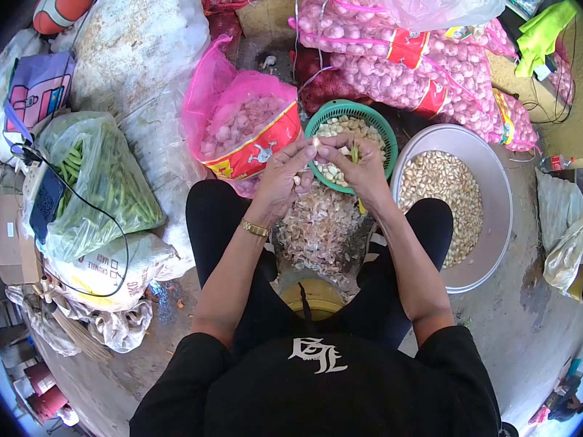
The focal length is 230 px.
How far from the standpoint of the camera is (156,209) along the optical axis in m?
0.468

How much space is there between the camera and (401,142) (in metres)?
0.751

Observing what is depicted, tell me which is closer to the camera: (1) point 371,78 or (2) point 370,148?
(2) point 370,148

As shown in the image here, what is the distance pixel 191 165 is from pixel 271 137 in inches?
8.28

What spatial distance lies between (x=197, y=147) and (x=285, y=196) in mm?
318

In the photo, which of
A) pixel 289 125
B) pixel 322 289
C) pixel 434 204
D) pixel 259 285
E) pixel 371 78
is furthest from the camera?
pixel 322 289

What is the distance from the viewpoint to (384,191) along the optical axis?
298mm

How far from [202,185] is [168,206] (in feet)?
0.612

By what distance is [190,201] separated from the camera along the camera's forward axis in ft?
1.248

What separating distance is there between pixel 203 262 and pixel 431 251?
431mm

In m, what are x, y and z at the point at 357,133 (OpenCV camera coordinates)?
(0.232, -0.300, 0.732)

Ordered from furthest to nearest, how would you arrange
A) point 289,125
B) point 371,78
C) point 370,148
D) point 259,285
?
point 371,78
point 289,125
point 259,285
point 370,148

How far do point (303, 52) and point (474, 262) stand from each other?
3.461 ft

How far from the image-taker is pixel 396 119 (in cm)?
80.0

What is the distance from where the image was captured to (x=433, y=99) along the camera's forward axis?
56.9cm

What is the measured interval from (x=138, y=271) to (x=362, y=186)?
1.586ft

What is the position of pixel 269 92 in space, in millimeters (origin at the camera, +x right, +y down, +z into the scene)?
(-58, -324, 515)

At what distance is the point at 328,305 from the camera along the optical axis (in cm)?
50.8

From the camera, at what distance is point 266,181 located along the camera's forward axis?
1.050ft

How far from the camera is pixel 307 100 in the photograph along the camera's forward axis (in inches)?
29.32

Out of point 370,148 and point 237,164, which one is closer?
point 370,148

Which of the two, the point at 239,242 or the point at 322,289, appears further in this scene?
the point at 322,289

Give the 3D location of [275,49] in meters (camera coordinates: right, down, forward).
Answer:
(-0.077, -0.733, 0.777)
